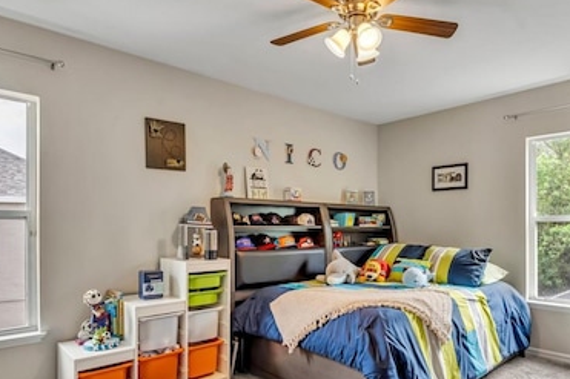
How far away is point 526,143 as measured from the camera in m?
3.60

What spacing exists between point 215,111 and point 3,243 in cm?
181

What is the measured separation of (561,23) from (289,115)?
2420mm

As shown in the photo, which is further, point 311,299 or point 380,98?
point 380,98

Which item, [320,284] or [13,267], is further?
[320,284]

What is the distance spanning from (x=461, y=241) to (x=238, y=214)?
2.26m

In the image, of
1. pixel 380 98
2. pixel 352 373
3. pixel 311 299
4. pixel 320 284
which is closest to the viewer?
pixel 352 373

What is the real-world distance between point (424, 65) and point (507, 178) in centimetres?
142

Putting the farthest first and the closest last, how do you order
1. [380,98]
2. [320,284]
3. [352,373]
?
[380,98]
[320,284]
[352,373]

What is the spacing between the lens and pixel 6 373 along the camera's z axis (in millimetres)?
2621

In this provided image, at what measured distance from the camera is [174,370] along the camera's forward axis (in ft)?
9.37

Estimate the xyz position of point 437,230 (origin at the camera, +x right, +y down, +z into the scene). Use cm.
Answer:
(165, 45, 424)

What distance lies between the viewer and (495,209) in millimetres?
3768

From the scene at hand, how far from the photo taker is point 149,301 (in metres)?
2.87

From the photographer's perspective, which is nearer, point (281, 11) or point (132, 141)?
point (281, 11)

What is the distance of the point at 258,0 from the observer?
2448 millimetres

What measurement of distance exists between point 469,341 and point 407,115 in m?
2.73

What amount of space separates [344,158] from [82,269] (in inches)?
111

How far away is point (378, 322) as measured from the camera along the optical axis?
2.23 m

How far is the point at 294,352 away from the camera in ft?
9.01

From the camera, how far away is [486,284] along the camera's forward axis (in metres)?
3.27

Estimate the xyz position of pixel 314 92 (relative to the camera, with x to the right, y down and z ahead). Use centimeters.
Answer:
(30, -89, 396)

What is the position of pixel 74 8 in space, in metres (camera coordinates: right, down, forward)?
(-1.20, -1.03, 2.69)
